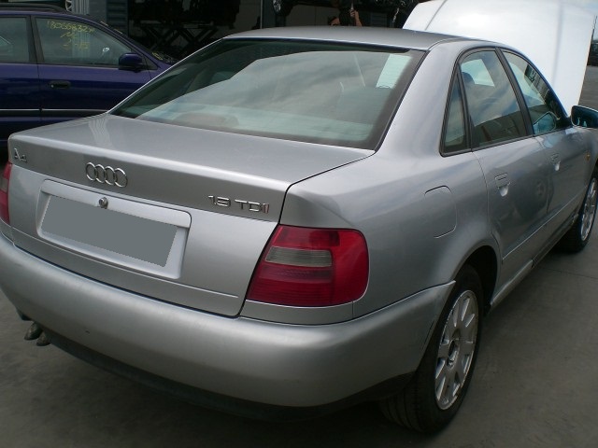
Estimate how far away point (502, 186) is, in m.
2.491
